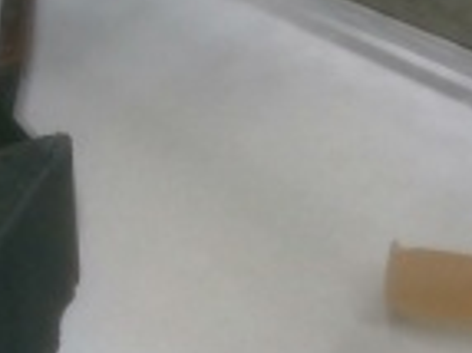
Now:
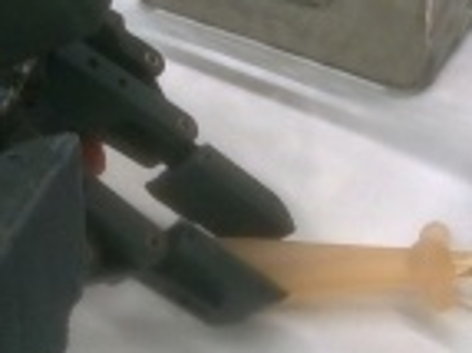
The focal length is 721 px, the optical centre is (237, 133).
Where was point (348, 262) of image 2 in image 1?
out of view
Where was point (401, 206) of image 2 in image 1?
out of view
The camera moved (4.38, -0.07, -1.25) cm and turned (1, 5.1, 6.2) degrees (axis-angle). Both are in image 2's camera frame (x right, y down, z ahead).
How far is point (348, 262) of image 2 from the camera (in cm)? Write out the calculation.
Same point in image 1: out of view, so can't triangulate
Depth by eye ≈ 20.8 cm
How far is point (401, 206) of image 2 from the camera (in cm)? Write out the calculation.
Same point in image 1: out of view, so can't triangulate
Depth by eye ≈ 23.5 cm
